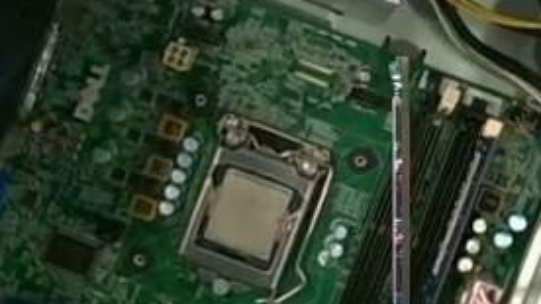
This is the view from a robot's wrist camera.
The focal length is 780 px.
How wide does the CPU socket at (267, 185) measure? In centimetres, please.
Close to 4.9 cm.
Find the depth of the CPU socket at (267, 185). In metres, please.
Its depth is about 0.335 m.
